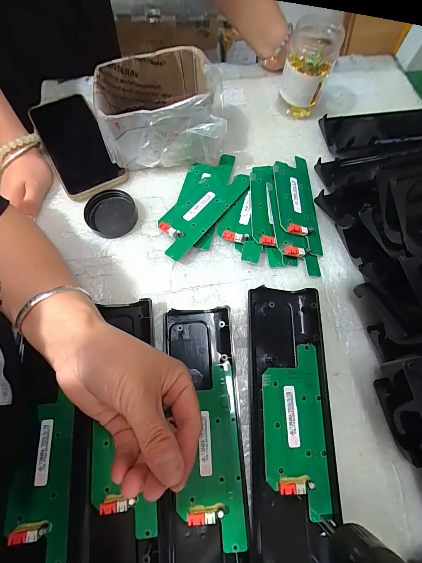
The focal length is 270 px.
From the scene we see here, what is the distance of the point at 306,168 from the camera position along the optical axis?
0.349 meters

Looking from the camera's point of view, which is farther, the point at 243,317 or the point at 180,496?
the point at 243,317

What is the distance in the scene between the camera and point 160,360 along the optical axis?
19.5 centimetres

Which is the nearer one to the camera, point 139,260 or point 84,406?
point 84,406

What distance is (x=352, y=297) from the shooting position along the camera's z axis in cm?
28.8

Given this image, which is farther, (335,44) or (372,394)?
(335,44)

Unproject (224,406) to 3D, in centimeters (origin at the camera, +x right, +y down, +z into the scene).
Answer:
(1.2, 11.3, 24.2)

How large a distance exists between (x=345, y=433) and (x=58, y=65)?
0.598 m

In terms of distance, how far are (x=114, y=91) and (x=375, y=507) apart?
49.8 cm

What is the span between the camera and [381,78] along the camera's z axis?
0.414 metres

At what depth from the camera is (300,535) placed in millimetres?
218

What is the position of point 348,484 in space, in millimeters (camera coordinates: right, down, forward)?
(118, 175, 231)

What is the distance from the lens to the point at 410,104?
1.287ft

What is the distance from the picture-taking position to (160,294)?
0.290 meters

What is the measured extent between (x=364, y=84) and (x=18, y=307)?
1.765 feet

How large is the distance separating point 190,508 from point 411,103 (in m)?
0.569

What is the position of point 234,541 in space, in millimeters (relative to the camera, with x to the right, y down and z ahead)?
(18, 204, 210)

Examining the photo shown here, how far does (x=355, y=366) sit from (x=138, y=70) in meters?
0.403

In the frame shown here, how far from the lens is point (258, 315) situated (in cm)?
27.8

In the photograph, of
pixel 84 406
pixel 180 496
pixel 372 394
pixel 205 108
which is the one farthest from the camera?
pixel 205 108

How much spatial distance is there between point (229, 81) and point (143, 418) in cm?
46.5

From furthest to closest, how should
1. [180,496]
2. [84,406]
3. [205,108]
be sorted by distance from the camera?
1. [205,108]
2. [180,496]
3. [84,406]

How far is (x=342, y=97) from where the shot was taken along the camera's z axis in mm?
397
